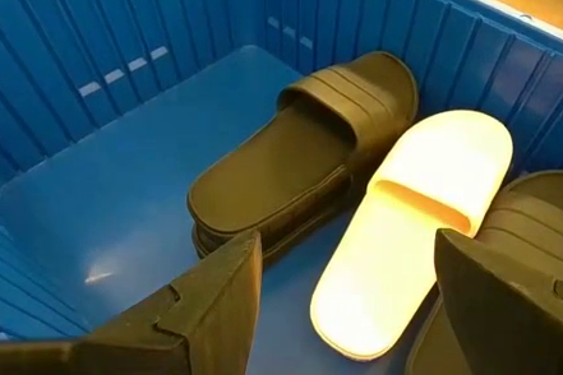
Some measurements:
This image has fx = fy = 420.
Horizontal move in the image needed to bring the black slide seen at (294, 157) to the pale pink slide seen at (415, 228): right.
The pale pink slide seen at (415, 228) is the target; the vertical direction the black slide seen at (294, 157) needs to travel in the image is down.
